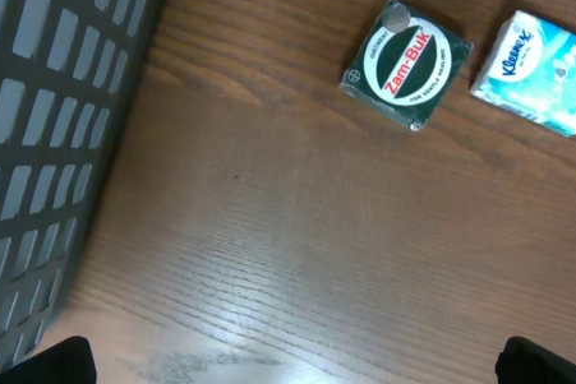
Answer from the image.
Quick one, camera's view: which side of the Kleenex tissue pack at x=547, y=73 is closer to the gripper, right or left?
Left.
Should a hand pushing the Kleenex tissue pack at x=547, y=73 toward the gripper rest on its left side, camera's view?
No.
